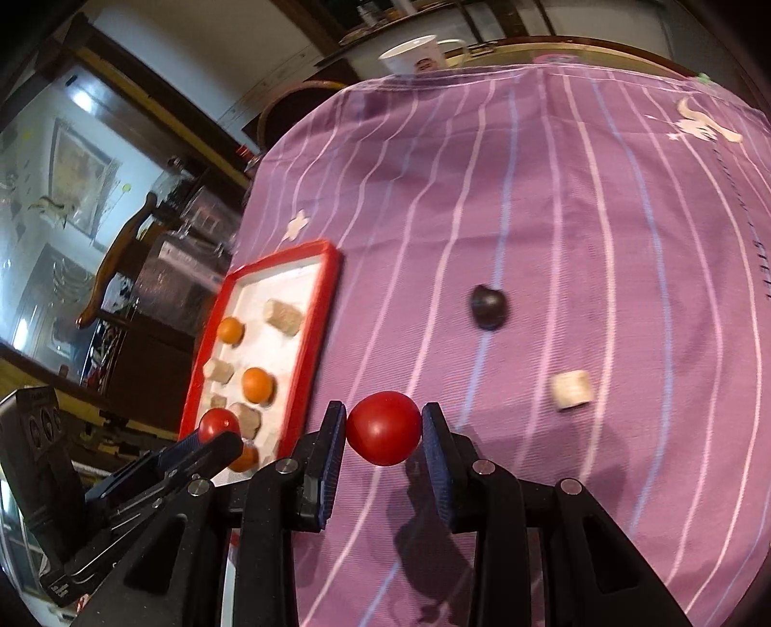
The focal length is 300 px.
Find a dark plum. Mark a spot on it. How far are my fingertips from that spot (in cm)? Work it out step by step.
Where the fingertips would meet: pixel (381, 415), depth ≈ 12.9 cm
Dark plum: pixel (488, 306), depth ≈ 17.6 cm
Ahead = object depth - fingertip depth = 17.6 - 12.9 = 4.7 cm
Right of the fingertips ≈ 6.7 cm
Down from the fingertips ≈ -5.3 cm
Total distance = √(ahead² + right² + down²) = √(4.7² + 6.7² + (-5.3)²) = 9.8 cm
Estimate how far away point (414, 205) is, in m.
0.267
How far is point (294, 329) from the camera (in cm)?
28.2
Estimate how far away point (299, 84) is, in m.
1.162
